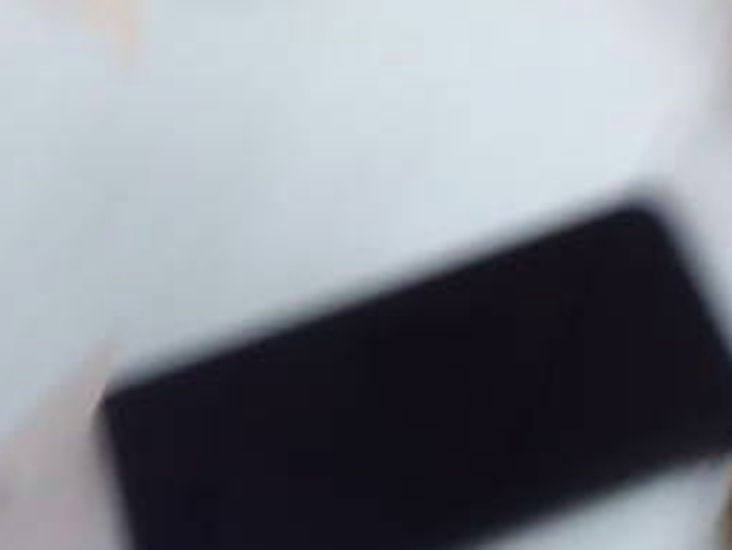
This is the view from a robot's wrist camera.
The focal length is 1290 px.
viewer distance to the point at <286, 158>:
409 millimeters.
measured distance the point at <192, 220> to the point at <286, 158>:
34 millimeters.
deeper of the point at <328, 12> and the point at <226, 480>:
The point at <328, 12>.
camera-to-point at <192, 220> distance:
406 millimeters.
lens-to-point at <536, 198> distance:
379 millimeters.
estimated depth of the point at <15, 169>:
434 millimeters.
the point at <340, 135> camera distance:
409 millimeters.
Euclidean the point at <536, 198>–the point at <226, 480>:
120 millimeters.
